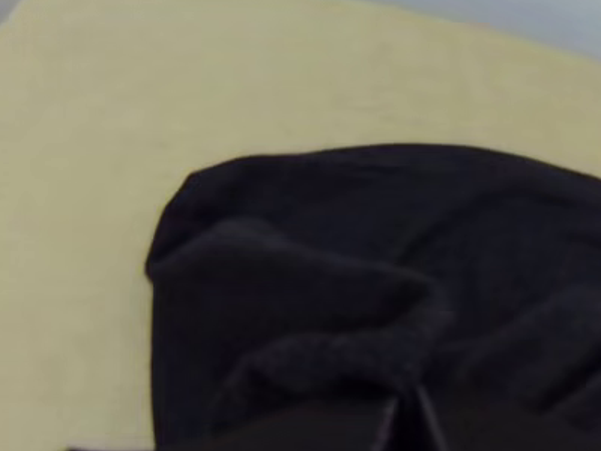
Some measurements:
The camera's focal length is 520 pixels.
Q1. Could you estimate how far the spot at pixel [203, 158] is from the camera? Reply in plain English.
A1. In camera coordinates, the spot at pixel [203, 158] has a depth of 10.8 inches.

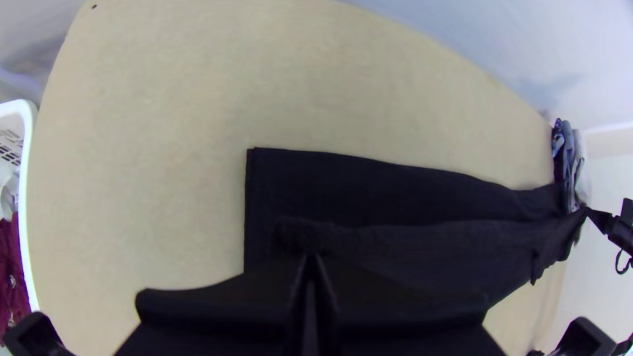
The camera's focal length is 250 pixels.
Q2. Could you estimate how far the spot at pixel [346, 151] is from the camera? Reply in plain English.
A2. In camera coordinates, the spot at pixel [346, 151] has a depth of 8.5 inches.

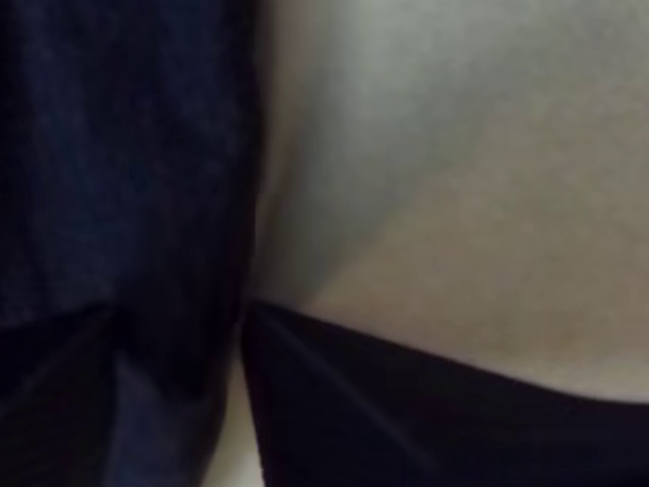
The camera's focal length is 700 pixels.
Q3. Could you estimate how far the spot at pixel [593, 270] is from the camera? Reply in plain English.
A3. In camera coordinates, the spot at pixel [593, 270] has a depth of 4.0 inches.

